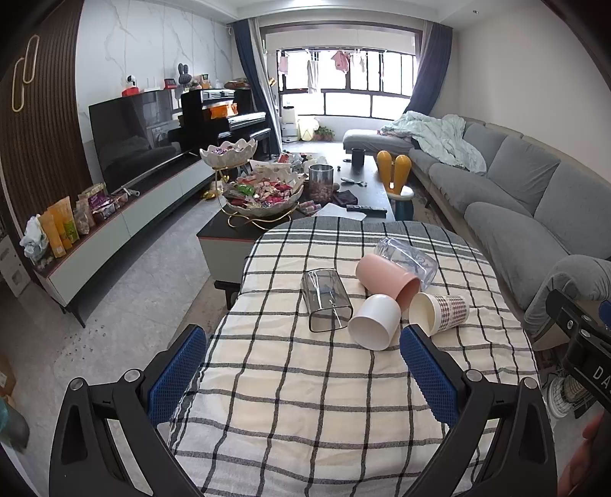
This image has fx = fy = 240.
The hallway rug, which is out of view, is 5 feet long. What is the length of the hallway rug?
5 feet

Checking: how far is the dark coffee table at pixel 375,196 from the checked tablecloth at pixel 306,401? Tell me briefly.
Estimated: 91 cm.

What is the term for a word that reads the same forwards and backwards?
A palindrome

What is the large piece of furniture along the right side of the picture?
A grey sofa

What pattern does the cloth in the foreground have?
The cloth has a pattern of dark crossing lines on a pale background.

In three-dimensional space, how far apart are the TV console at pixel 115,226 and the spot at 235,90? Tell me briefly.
approx 255 cm

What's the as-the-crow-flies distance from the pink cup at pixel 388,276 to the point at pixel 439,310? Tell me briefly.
Looks like 10 cm.

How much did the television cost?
The photo cannot tell that.

